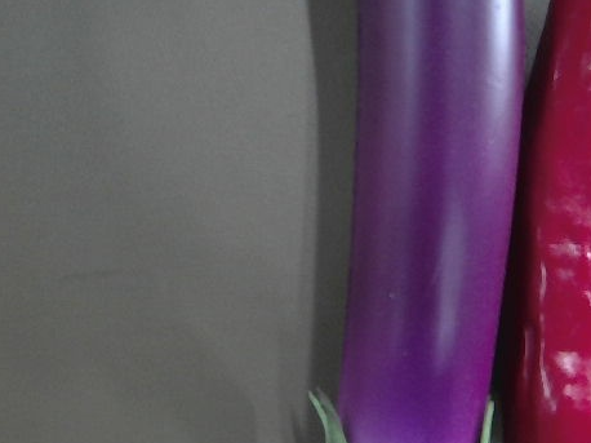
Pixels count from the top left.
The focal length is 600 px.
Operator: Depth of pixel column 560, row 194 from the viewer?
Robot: 0.14m
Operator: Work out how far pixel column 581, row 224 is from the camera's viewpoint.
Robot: 0.14m
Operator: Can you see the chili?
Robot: yes
